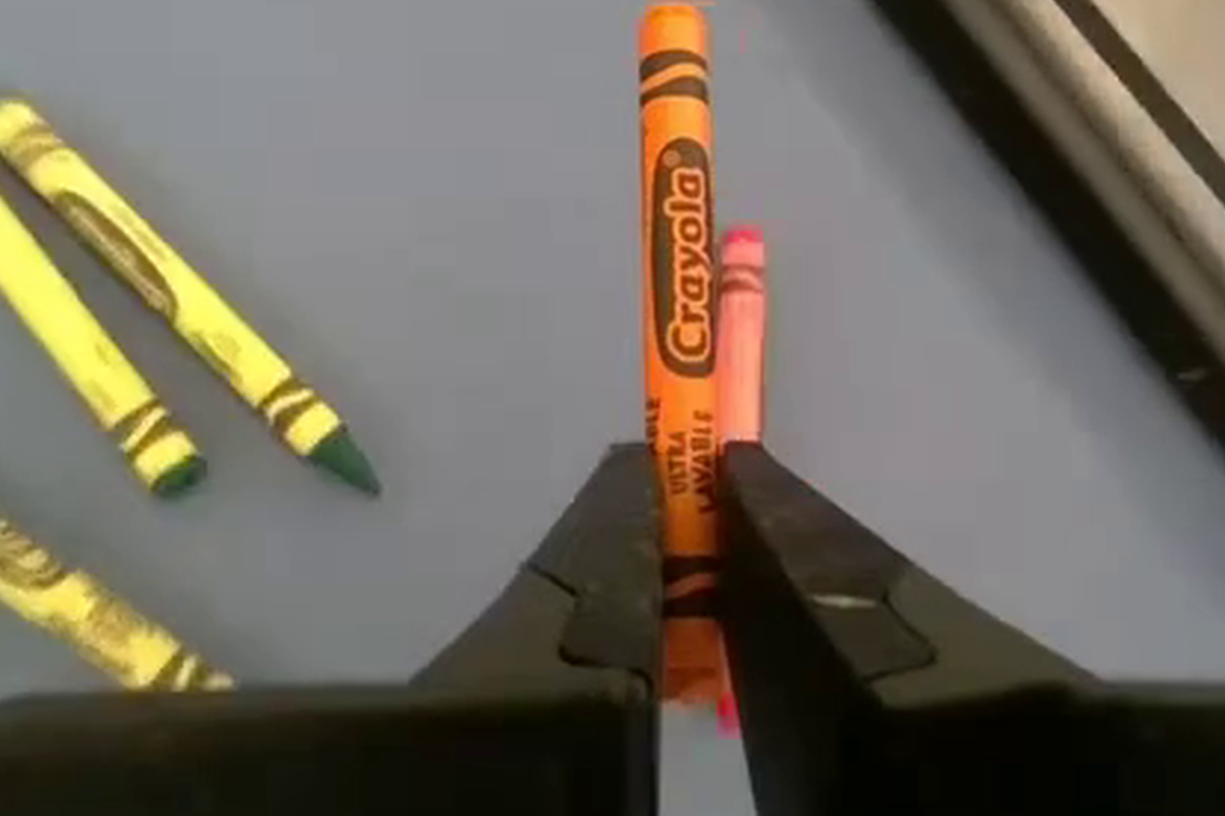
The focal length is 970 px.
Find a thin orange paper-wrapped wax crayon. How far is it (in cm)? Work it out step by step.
Location: (673, 34)
Opposite edges: (673, 4), (688, 701)
Apparent span = sqrt((688 - 673)**2 + (701 - 4)**2) = 697 px
Physical span ~ 8.3 cm
Depth = focal length * physical span / apparent span = 970 * 8.3 / 697 = 11.6 cm
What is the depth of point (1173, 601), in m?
0.197
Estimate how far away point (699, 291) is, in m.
0.111
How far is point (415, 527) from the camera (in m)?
0.162
